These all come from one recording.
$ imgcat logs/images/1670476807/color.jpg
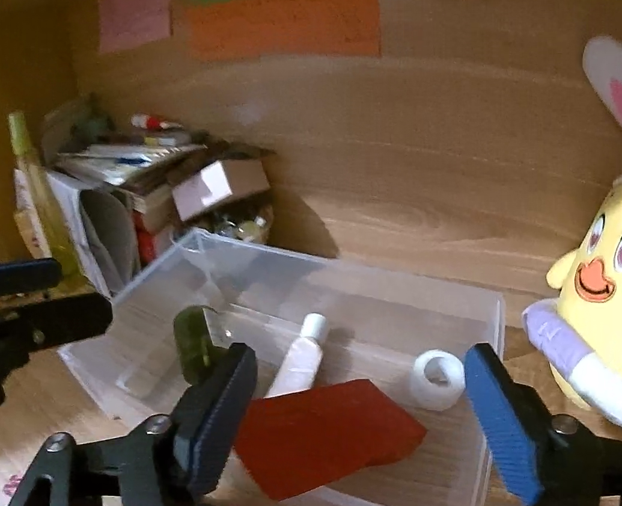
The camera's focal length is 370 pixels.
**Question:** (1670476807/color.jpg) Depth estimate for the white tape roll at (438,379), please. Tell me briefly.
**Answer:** Roughly 0.239 meters.

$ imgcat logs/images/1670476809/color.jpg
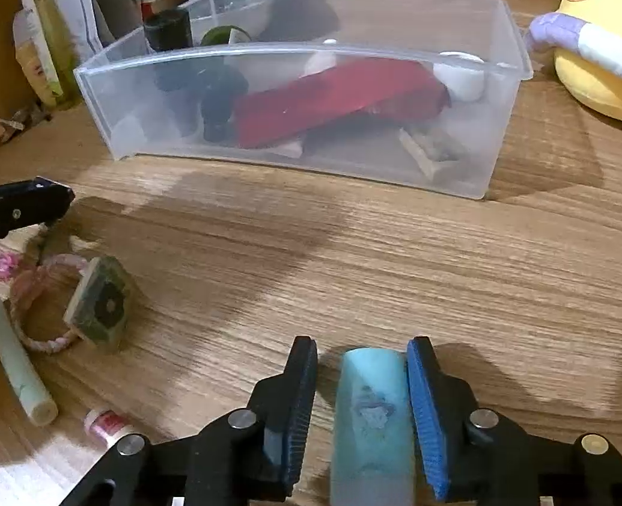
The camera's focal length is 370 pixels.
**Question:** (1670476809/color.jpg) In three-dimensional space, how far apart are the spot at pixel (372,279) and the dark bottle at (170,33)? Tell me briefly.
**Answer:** About 0.161 meters, straight-line.

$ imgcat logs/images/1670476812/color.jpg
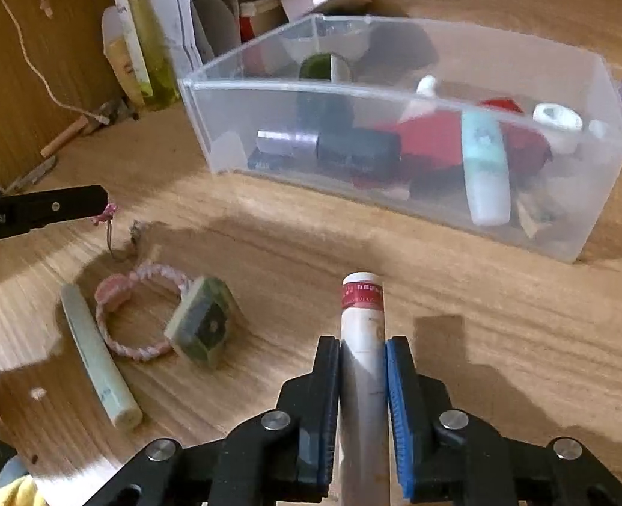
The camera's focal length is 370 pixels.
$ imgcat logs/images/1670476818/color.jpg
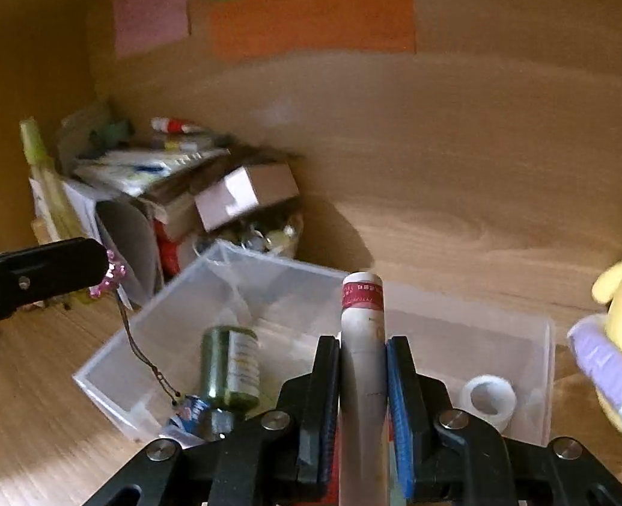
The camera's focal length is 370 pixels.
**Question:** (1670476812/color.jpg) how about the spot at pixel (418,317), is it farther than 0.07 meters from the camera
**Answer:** yes

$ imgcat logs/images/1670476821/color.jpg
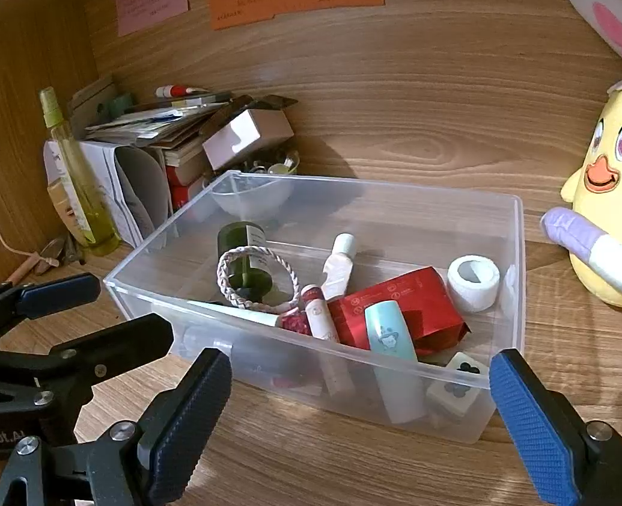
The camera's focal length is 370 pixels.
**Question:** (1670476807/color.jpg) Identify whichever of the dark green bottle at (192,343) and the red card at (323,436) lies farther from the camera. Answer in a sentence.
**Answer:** It's the dark green bottle.

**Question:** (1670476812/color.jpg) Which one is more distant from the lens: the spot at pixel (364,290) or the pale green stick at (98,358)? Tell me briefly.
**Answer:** The pale green stick at (98,358).

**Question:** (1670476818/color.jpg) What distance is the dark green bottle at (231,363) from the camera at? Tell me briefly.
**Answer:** 0.231 meters from the camera.

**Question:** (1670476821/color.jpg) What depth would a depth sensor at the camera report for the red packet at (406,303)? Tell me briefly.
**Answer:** Somewhere near 0.236 meters.

